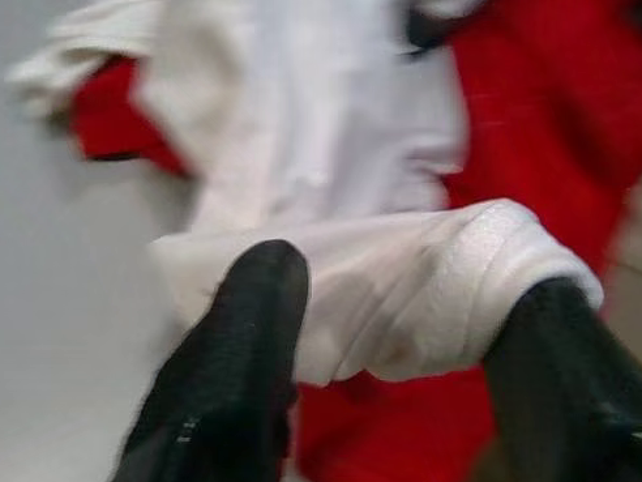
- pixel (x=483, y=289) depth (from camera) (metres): 0.076
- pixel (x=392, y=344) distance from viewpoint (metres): 0.096
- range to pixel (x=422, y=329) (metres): 0.086
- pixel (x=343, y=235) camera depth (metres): 0.108
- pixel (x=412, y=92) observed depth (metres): 0.244
